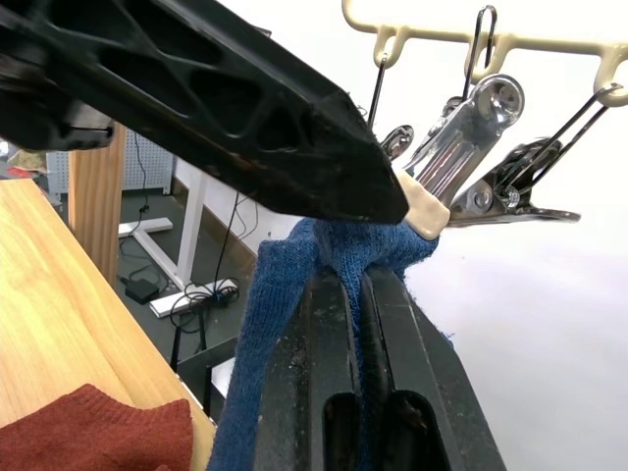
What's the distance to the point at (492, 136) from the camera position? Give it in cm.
11.0
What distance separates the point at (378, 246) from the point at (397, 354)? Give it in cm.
3.7
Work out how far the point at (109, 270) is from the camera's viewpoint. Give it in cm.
46.0
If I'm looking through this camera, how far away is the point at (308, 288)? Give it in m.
0.081
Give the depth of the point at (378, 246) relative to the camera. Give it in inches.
3.9
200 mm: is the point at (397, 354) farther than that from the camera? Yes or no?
No
